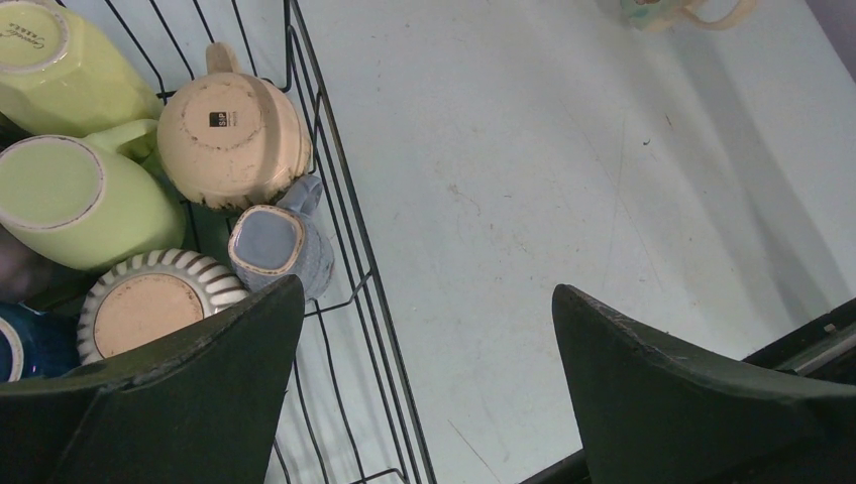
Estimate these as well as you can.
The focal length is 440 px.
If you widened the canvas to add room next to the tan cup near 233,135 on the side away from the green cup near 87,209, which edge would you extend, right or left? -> right
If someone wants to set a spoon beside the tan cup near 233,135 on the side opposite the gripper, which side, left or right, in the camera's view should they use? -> left
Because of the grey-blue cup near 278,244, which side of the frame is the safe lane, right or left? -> right
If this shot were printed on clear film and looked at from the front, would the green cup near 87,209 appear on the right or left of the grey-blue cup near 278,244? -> left
